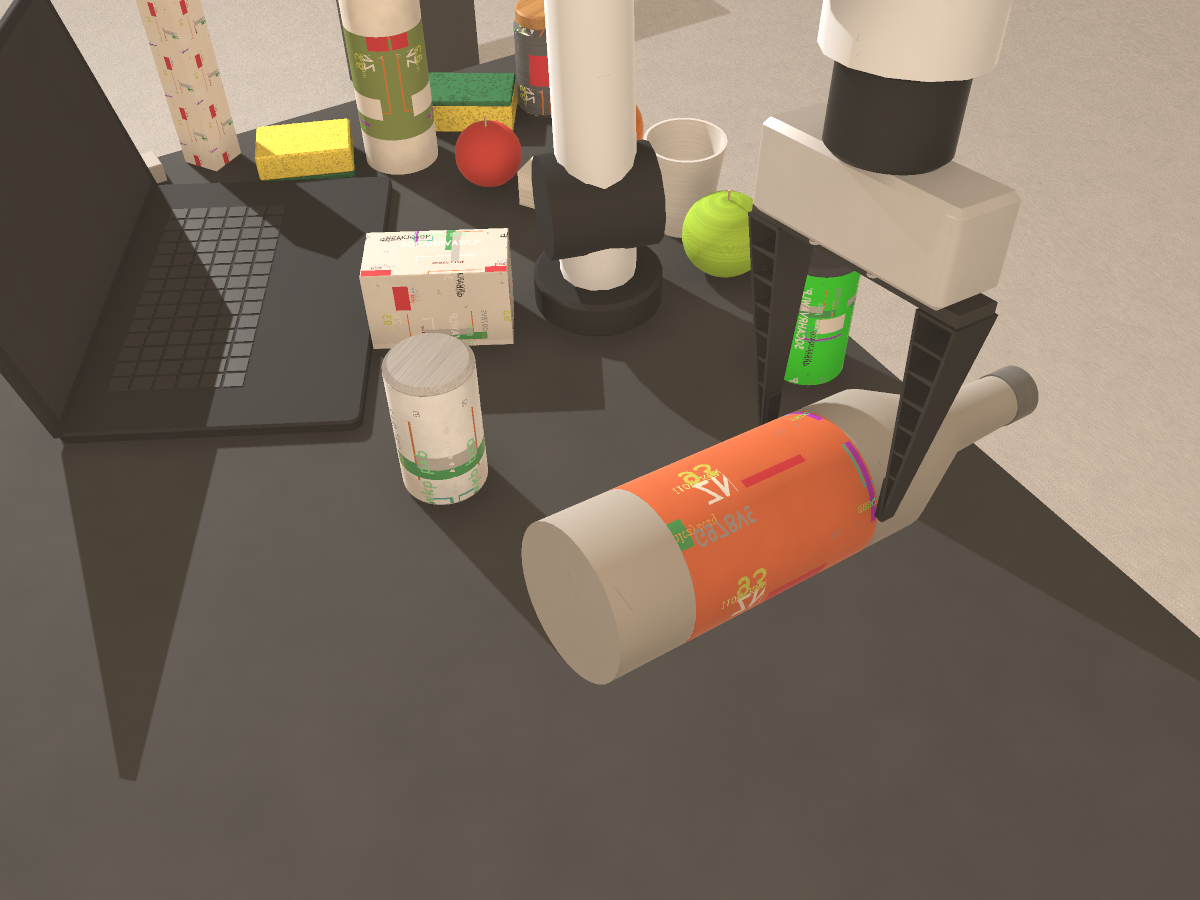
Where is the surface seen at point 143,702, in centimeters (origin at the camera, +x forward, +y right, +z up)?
(75.5, -30.2, -16.7)

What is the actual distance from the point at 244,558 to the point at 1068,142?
236.3 cm

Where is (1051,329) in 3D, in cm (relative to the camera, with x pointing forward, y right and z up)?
(216.5, 85.6, 22.9)

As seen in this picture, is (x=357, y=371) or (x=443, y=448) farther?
(x=357, y=371)

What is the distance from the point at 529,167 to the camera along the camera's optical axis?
112.8 centimetres

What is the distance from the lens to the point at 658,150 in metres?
1.095

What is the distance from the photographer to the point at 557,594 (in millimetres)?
500

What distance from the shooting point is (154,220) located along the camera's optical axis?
1.115 meters

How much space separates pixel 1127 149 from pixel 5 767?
2.606m

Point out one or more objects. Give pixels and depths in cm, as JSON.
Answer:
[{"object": "cup", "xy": [686, 175], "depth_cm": 104.6}]

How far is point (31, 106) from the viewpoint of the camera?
3.138 ft

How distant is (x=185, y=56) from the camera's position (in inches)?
43.51

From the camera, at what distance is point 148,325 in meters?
1.003

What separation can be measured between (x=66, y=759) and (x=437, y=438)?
1.037ft

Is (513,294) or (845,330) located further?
(513,294)

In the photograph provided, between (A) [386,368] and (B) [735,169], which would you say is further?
(B) [735,169]

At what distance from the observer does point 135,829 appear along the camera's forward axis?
0.693 metres

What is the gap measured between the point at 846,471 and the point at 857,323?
1.718m
